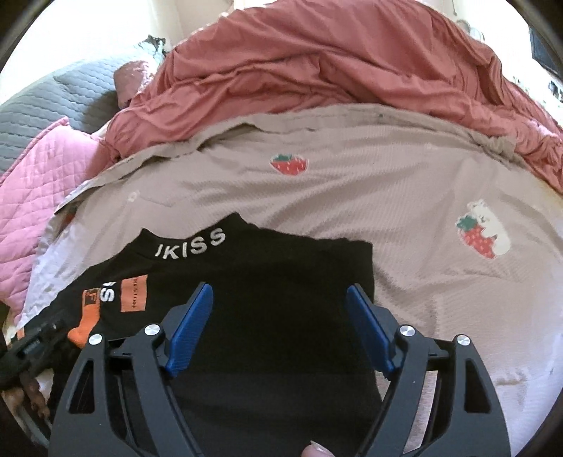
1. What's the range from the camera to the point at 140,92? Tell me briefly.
Estimated at 55.3 cm.
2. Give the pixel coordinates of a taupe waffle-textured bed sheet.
352,197
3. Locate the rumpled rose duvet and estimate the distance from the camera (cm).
334,70, 37.4 cm
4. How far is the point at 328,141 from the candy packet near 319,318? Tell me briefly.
I can't spot any candy packet.
